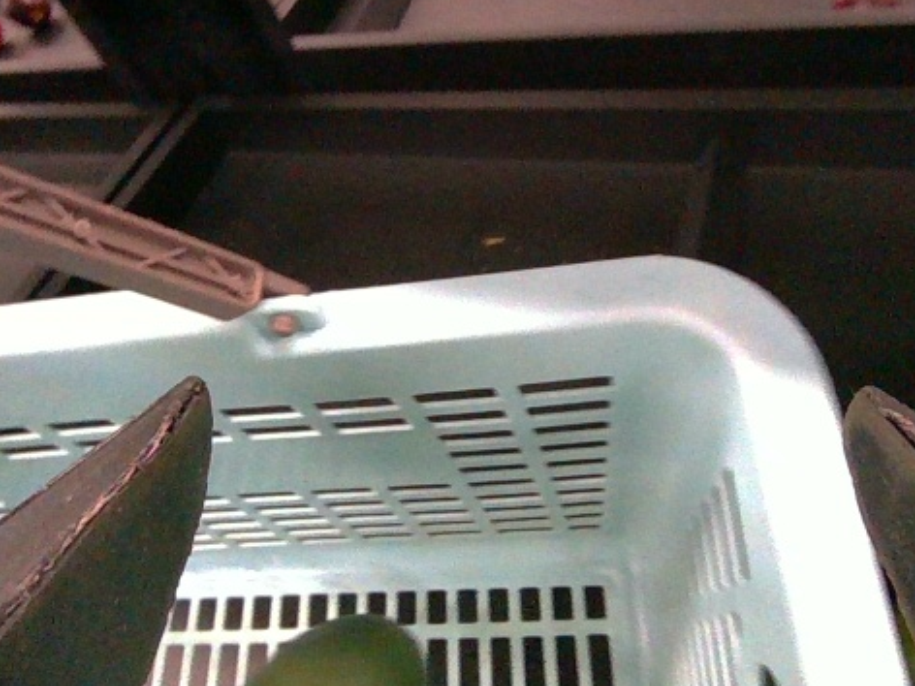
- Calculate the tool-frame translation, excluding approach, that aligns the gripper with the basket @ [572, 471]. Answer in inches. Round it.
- Right: 1 in / down: 5 in
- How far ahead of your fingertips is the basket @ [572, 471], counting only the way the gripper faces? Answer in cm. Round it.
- 12 cm
